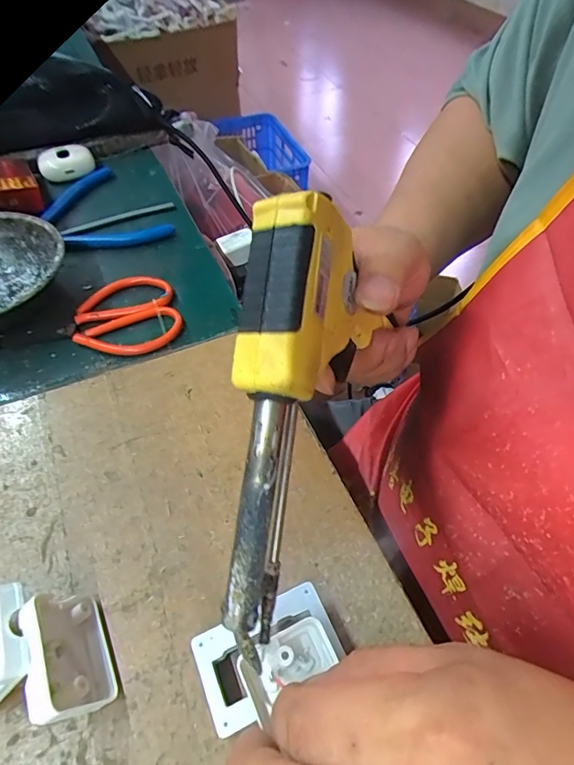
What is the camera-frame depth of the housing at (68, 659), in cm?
19.7
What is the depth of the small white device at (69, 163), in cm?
46.8
